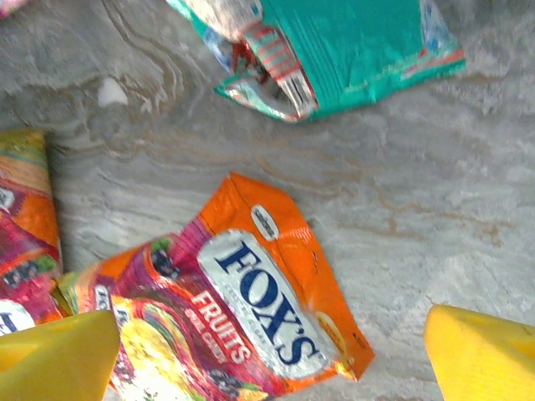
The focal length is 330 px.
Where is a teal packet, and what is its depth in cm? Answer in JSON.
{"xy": [303, 60], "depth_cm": 14.5}
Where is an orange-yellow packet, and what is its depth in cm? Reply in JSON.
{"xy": [231, 309], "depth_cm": 17.1}
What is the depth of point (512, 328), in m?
0.074
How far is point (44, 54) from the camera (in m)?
0.215
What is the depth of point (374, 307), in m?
0.190
